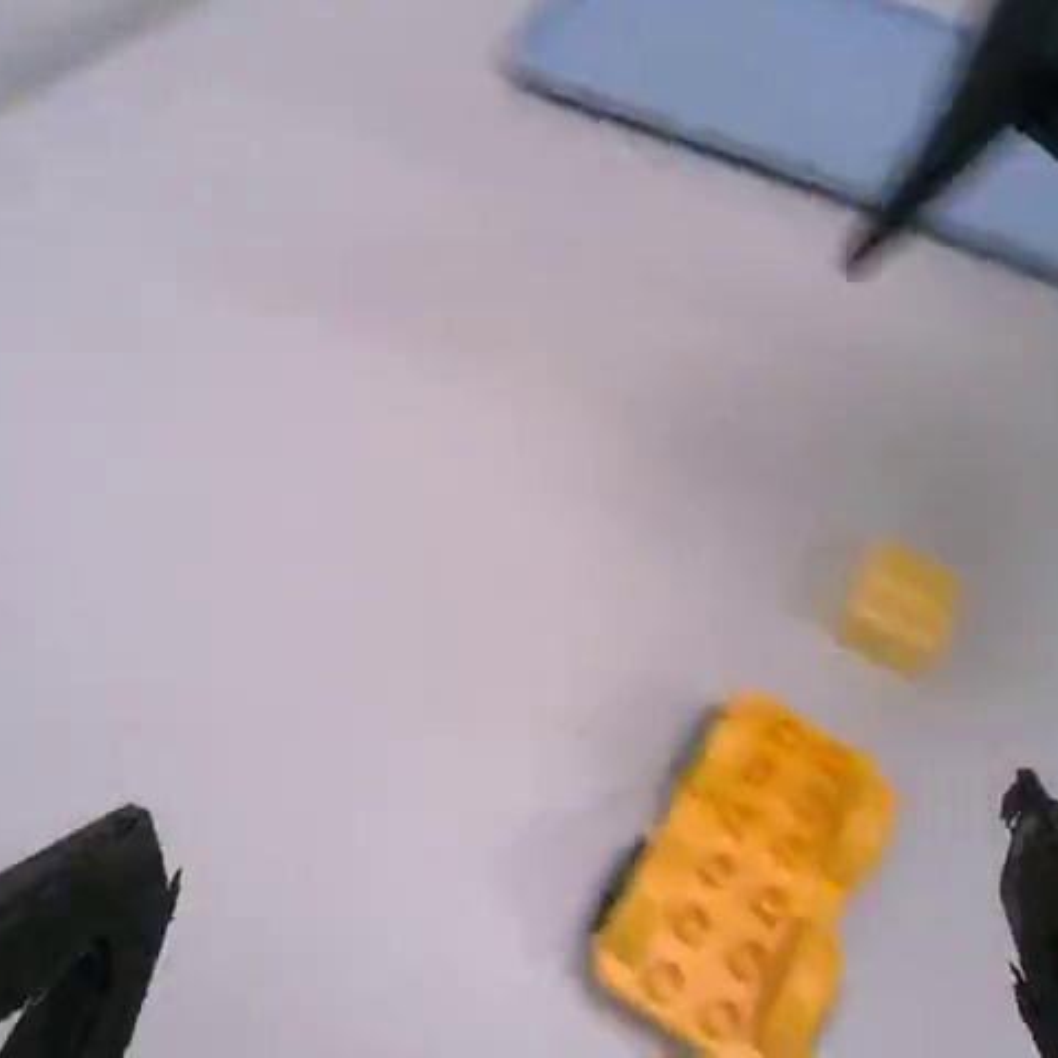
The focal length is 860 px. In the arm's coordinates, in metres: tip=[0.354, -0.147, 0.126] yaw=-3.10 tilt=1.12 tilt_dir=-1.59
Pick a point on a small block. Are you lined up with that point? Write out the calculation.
Small block: pixel (895, 607)
Where the gripper would land if it went straight down: (517, 1052)
Offset right in the image ~ 0.126 m
Offset up in the image ~ 0.135 m
Image right, in the arm's axes = (cos(yaw), sin(yaw)) = (cos(-3.10), sin(-3.10)) = (-0.999, -0.042)
Image up, in the arm's axes = (-sin(yaw), cos(yaw)) = (0.042, -0.999)
Move = offset right * image right + offset up * image up = 0.126 * (-0.999, -0.042) + 0.135 * (0.042, -0.999) = (-0.120, -0.140) m
Goal = tip + move = (0.354, -0.147) + (-0.120, -0.140) = (0.234, -0.287) m
Distance to move = sqrt((-0.120)**2 + (-0.140)**2) = 0.184 m
Lined up (within 0.02 m)? 0.184 >= 0.02, so no
